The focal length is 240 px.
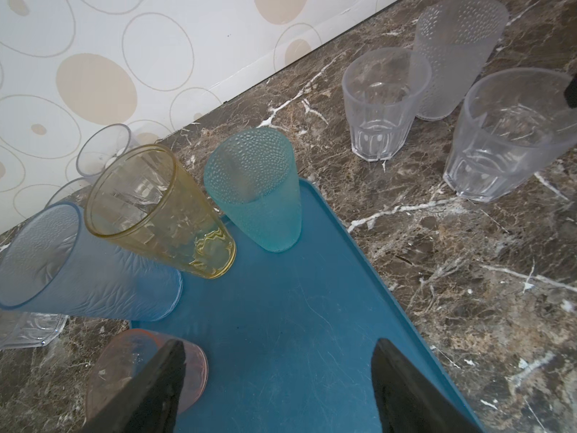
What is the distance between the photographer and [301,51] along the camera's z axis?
473 millimetres

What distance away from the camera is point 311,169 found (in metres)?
0.334

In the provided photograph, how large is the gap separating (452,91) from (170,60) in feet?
1.341

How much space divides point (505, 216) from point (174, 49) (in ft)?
1.614

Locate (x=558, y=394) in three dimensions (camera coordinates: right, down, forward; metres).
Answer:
(0.204, 0.126, 0.194)

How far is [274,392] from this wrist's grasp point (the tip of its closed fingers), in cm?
16.7

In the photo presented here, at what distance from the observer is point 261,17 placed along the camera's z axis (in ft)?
1.342

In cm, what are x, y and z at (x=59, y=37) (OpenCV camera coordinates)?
(-31.0, -22.6, 31.3)

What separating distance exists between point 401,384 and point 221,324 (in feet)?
0.743

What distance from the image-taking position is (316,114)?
1.235ft

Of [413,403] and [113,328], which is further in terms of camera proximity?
[113,328]

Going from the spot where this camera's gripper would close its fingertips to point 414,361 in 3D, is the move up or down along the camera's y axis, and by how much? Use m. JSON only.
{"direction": "down", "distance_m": 0.066}

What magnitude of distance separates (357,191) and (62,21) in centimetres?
43.6

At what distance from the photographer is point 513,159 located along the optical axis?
213mm

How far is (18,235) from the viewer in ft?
0.642

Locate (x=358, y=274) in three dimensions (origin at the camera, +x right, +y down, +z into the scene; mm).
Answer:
(72, 57, 257)

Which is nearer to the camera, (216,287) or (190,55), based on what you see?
(216,287)

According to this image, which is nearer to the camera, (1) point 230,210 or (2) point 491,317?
(1) point 230,210

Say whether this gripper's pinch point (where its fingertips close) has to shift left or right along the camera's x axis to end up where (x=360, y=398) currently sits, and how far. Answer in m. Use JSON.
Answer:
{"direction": "right", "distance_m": 0.067}

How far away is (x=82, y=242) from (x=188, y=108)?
352 mm

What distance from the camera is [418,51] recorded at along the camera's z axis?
268 mm

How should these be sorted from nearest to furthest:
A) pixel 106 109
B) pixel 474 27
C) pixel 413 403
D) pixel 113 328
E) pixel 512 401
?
1. pixel 413 403
2. pixel 512 401
3. pixel 474 27
4. pixel 113 328
5. pixel 106 109

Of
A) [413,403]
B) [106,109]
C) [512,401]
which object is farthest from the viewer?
[106,109]

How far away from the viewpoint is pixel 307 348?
23.6cm

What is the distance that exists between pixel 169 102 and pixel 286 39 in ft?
0.793

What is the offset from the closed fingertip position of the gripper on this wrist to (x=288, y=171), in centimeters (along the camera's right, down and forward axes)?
(0.5, -8.4, 10.0)

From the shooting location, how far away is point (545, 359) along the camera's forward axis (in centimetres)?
20.4
